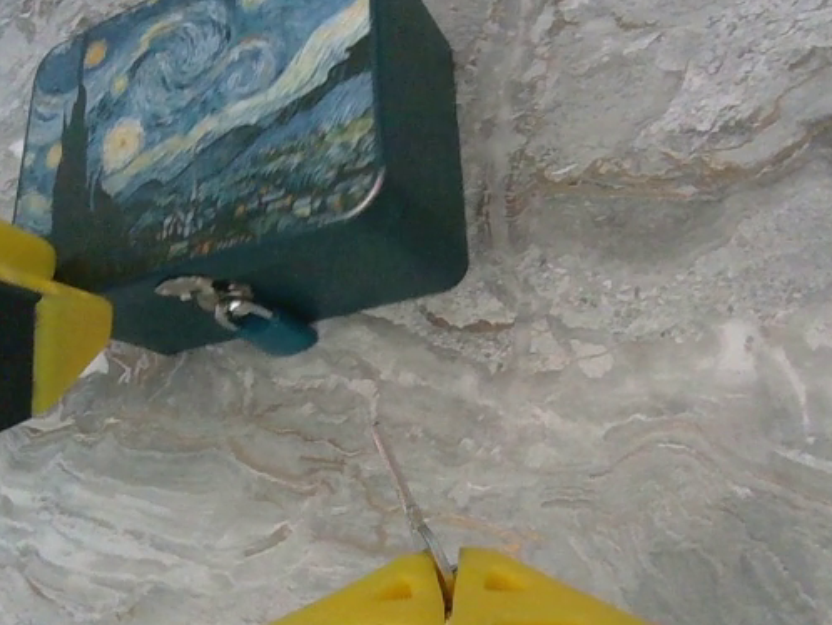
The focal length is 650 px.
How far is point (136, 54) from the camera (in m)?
0.259
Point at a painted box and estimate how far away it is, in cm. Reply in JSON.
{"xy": [223, 126], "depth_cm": 22.7}
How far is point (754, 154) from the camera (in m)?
0.224
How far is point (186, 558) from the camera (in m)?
0.279
